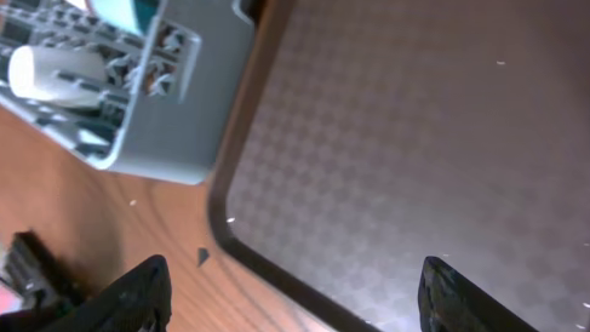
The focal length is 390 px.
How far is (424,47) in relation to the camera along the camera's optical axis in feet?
0.91

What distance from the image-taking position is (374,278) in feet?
0.93

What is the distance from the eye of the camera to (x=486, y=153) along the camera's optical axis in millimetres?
250

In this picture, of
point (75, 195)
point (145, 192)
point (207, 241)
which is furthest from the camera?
point (75, 195)

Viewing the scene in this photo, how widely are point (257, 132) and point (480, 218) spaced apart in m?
0.20

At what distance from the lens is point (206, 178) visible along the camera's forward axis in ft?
1.28

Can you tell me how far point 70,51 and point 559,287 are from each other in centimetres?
51.4

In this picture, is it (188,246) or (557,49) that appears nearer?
(557,49)

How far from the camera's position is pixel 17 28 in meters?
0.61

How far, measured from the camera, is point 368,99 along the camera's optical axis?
299 mm

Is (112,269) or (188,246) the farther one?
(112,269)

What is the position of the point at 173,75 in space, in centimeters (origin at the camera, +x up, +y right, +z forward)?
(7.6, -10.2, 32.5)

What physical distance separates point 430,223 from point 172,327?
27.7cm

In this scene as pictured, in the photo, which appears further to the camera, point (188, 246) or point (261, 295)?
point (188, 246)

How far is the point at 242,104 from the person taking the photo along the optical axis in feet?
1.20

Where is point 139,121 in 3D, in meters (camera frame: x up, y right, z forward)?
(0.036, -0.126, 0.315)

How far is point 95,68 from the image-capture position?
465 mm

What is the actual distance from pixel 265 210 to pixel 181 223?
11.2cm

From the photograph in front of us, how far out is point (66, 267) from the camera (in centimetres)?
52.2

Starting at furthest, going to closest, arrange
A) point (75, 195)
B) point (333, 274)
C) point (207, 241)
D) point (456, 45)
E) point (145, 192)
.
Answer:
point (75, 195)
point (145, 192)
point (207, 241)
point (333, 274)
point (456, 45)

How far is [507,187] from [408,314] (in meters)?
0.10

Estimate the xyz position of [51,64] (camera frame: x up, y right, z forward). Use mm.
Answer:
(112, -269, 422)

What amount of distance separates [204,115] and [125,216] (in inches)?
7.24
